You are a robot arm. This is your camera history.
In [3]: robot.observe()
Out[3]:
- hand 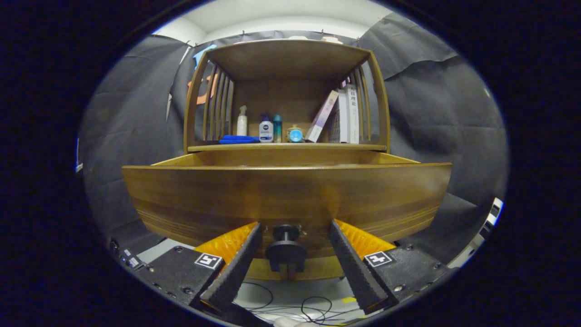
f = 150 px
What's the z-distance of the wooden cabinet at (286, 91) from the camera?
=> 601 mm
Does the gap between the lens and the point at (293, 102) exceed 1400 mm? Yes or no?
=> no
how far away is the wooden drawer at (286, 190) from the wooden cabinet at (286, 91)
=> 638 mm
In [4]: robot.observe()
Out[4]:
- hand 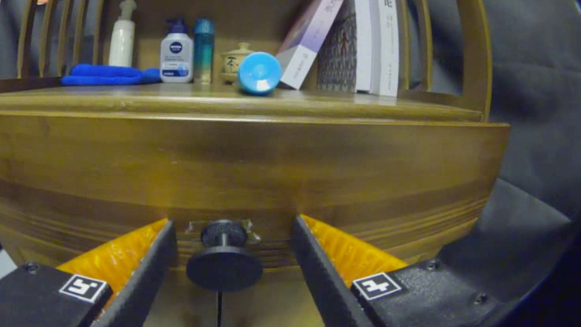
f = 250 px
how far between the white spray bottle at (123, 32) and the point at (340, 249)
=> 481 mm
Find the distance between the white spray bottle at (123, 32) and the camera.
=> 315 mm
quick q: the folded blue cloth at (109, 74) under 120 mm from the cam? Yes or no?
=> no
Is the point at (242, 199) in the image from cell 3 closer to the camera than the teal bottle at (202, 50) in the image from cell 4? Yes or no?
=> yes
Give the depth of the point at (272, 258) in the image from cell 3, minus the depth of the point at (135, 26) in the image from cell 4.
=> -248 mm
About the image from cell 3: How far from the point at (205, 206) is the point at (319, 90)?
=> 700 mm
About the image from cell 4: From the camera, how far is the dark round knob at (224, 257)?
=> 111 mm
